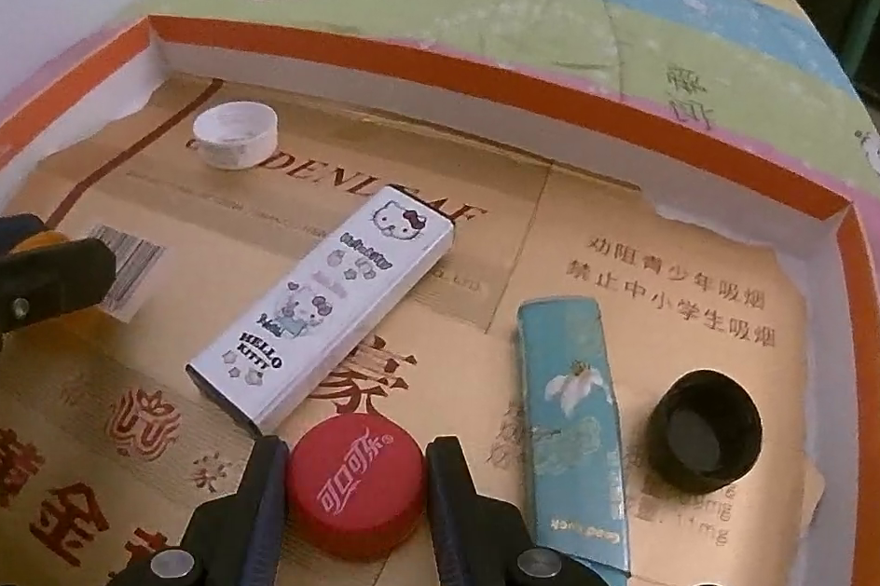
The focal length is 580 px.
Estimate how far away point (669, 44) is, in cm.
27.4
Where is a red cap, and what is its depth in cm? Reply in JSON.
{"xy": [353, 471], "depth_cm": 11.5}
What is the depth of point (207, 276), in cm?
16.4
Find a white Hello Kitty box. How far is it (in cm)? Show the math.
Position in the image: (296, 333)
Edge pixels: (292, 271), (360, 339)
Size in the image = sqrt((360 - 292)^2 + (339 - 271)^2) = 96 px
Actual size ≈ 2.5 cm
Depth = focal length * actual size / size in the image = 580 * 2.5 / 96 = 15.1 cm
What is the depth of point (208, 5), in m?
0.31
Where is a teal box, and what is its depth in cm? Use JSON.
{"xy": [576, 467], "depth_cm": 11.6}
